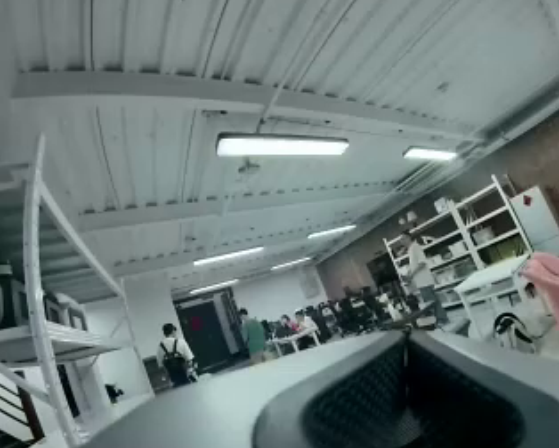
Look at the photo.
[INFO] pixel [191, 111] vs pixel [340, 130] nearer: pixel [191, 111]
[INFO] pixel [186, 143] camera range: 2.53 m
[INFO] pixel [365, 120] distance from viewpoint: 2.40 m
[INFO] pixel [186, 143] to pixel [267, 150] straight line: 0.82 m
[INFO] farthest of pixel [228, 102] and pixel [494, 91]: pixel [494, 91]
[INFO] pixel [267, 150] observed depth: 2.26 m
